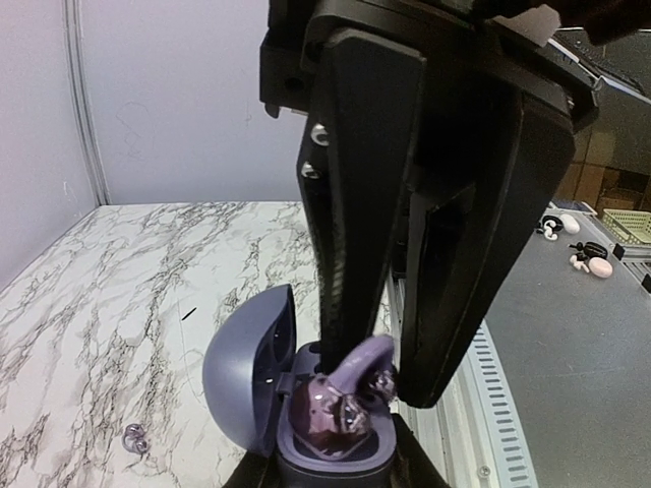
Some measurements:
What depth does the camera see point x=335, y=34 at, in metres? 0.062 m
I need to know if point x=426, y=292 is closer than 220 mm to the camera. Yes
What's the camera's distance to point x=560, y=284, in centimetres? 47.0 cm
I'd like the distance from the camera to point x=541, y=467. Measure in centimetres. 23.7 cm
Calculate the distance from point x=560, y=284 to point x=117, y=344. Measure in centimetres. 65.5 cm
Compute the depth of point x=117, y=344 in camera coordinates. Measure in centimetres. 36.9 cm
